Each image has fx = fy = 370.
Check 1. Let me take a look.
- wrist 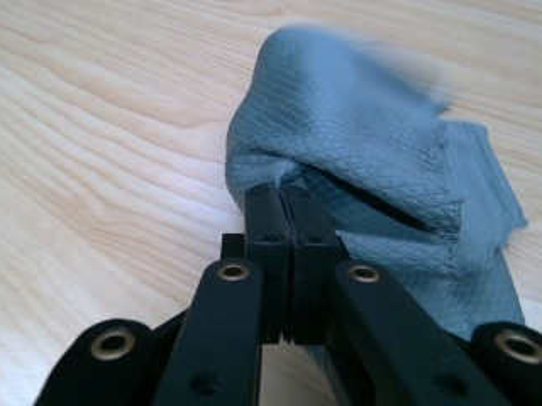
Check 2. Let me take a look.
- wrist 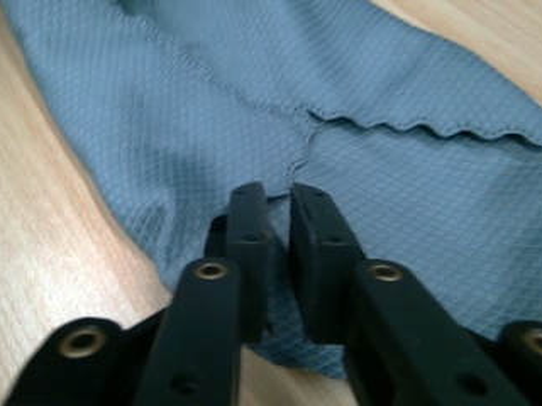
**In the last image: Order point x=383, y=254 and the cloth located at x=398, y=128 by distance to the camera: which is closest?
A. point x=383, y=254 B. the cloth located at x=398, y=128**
A. point x=383, y=254

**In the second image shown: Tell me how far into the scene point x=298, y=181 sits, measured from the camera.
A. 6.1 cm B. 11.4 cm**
B. 11.4 cm

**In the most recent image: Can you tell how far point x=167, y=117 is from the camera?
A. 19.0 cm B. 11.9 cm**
B. 11.9 cm

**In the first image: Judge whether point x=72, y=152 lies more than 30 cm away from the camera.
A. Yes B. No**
B. No

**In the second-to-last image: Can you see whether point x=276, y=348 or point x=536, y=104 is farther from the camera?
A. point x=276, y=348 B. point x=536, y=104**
B. point x=536, y=104

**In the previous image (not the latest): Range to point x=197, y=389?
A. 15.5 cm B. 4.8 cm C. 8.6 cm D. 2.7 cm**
B. 4.8 cm

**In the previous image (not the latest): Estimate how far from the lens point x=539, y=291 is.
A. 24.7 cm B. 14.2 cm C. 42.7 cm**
B. 14.2 cm

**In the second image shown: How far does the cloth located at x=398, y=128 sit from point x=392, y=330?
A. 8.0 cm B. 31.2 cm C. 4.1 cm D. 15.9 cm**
A. 8.0 cm

